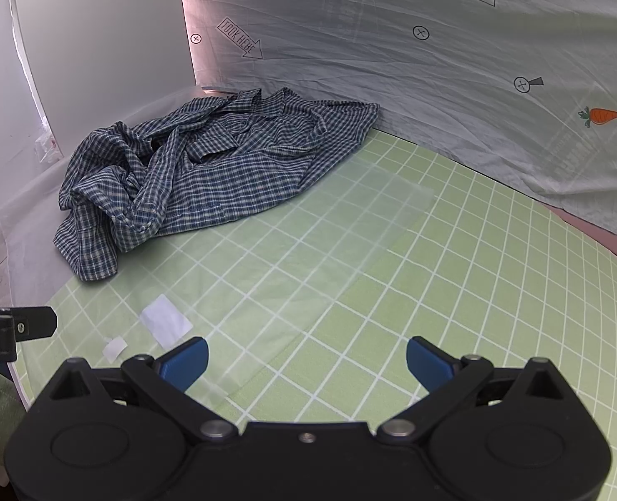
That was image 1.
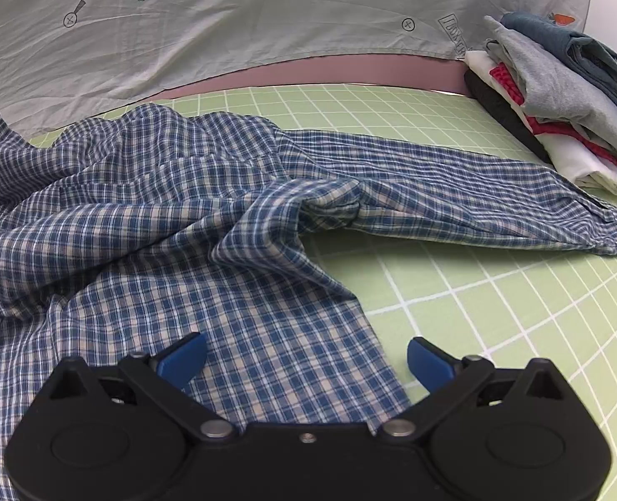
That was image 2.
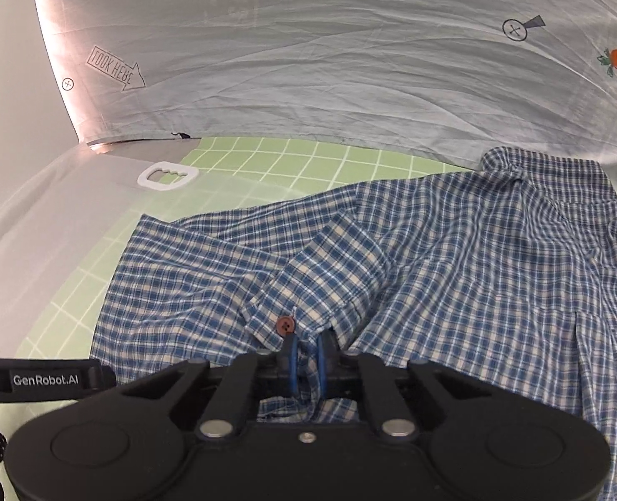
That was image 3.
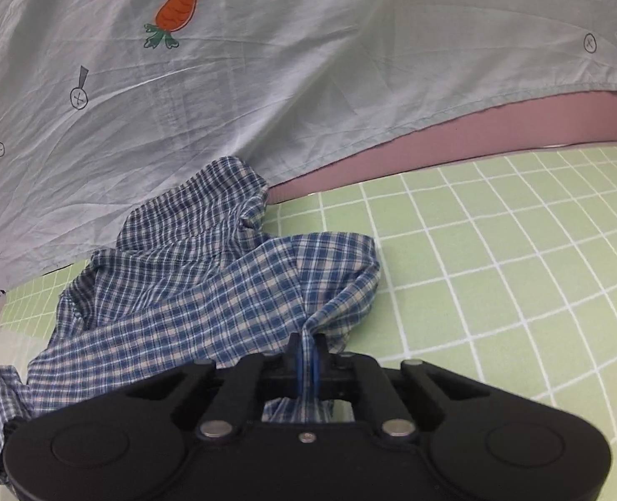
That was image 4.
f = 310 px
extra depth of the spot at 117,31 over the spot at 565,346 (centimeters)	5
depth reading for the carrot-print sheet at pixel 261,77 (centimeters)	22
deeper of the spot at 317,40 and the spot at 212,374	spot at 317,40
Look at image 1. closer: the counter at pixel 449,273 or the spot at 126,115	counter at pixel 449,273
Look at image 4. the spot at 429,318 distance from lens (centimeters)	17
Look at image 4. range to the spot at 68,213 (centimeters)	31
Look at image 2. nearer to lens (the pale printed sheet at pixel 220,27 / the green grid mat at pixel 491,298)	green grid mat
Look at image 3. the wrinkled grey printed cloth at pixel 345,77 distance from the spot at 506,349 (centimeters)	34
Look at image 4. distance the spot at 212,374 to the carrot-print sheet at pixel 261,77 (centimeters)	23
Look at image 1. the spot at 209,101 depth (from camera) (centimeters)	63
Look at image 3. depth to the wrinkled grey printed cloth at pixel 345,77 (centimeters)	34
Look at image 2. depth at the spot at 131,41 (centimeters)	32
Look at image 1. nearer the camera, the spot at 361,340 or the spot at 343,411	spot at 343,411
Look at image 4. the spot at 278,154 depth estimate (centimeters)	27
